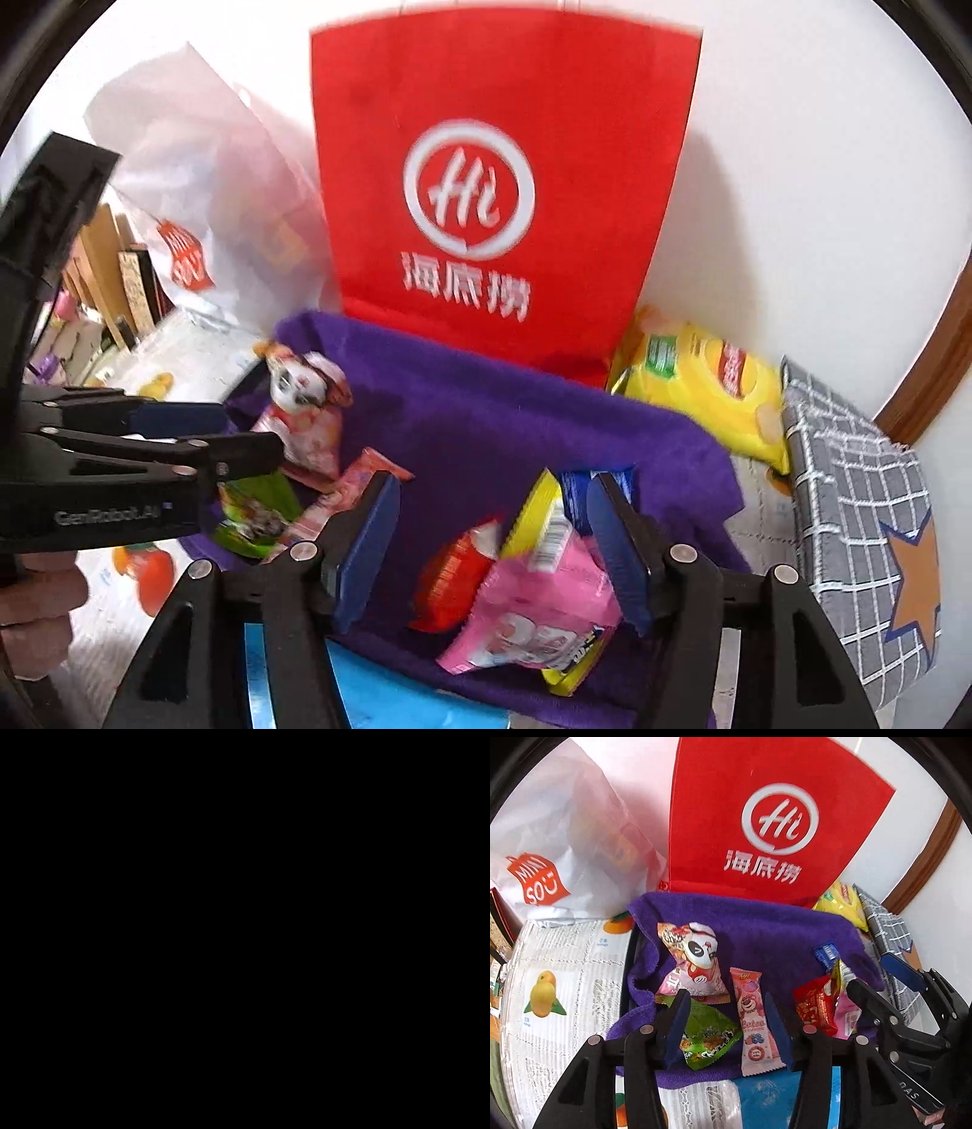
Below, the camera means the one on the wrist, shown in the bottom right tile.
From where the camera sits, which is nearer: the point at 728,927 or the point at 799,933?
the point at 728,927

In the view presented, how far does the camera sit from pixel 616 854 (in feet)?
0.509

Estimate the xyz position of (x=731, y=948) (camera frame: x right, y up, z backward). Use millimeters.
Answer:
(5, -2, -238)

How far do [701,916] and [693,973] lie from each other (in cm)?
10.3

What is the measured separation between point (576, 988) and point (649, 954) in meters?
0.108

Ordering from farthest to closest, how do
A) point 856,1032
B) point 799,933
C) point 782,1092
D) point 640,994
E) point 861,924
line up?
point 861,924
point 799,933
point 856,1032
point 640,994
point 782,1092

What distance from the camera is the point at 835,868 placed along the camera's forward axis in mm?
200

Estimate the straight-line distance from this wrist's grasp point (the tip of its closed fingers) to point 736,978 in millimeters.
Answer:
77

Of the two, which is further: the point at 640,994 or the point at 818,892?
the point at 818,892

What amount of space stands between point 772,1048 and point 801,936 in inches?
7.14

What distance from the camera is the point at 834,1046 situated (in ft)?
0.216

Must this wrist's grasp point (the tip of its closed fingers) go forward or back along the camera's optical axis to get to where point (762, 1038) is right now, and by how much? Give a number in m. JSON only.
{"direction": "forward", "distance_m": 0.021}

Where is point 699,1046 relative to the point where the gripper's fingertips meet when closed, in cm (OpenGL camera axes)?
(-2.5, -5.2, -1.3)

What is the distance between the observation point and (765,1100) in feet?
0.345

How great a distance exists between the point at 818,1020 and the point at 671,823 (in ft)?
0.837

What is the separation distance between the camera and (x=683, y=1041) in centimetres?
14.4

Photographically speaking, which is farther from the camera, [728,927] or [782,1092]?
[728,927]

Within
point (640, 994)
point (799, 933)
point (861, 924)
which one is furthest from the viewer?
point (861, 924)

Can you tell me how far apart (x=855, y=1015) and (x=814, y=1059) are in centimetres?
16.0

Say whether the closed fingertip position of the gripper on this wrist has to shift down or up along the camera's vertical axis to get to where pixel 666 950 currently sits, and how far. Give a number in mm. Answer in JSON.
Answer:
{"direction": "up", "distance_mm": 29}

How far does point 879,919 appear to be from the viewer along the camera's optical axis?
0.303 metres

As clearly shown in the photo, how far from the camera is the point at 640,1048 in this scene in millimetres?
61

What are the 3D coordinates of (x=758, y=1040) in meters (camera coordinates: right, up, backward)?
(0.028, -0.085, -0.150)

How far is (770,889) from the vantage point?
235mm

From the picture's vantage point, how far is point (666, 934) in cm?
16.0

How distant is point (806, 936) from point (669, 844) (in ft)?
0.763

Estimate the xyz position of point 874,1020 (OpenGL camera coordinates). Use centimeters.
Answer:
(10.3, -5.2, -9.1)
